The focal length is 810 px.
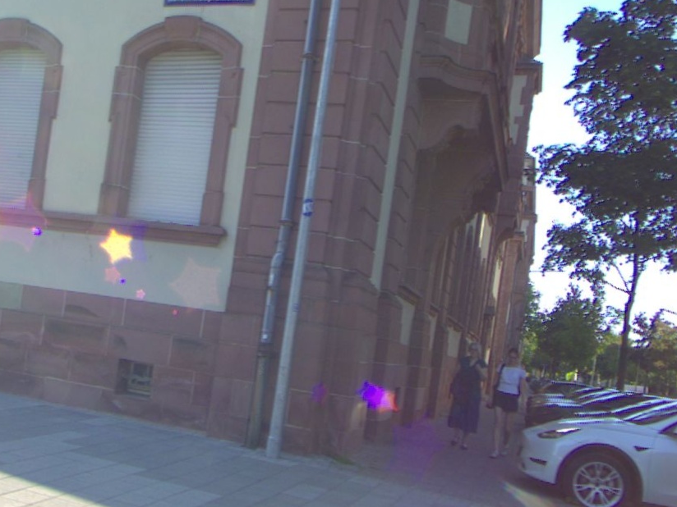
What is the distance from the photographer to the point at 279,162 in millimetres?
9755

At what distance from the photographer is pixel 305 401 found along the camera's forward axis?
9.15 m

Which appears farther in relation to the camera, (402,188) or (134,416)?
(402,188)

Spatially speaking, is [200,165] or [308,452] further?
[200,165]

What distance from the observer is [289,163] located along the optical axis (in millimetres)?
9723

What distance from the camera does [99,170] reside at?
10457mm

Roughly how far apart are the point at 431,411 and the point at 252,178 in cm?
1082

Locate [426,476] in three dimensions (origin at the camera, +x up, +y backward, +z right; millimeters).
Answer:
(-2525, -9617, 1031)

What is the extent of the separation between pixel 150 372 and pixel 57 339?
130 cm

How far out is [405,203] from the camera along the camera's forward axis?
12.6 metres

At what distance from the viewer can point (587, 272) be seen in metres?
28.7

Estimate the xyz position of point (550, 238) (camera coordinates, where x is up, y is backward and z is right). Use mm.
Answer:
(378, -26182, 6311)

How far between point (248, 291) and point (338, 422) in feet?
5.93

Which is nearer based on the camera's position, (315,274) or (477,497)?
(477,497)

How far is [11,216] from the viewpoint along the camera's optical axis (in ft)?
34.7

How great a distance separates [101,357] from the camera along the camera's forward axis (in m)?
10.0

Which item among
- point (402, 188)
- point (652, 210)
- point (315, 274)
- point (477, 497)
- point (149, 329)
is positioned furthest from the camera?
point (652, 210)

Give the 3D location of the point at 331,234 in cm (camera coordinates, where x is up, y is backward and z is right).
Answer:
(21, -956, -10)

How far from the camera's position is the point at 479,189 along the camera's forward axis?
16293mm

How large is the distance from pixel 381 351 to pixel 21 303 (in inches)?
203

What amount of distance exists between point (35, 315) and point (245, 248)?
3.06 metres

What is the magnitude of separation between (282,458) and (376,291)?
2.59 meters

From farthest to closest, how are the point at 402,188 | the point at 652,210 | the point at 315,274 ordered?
the point at 652,210 > the point at 402,188 > the point at 315,274
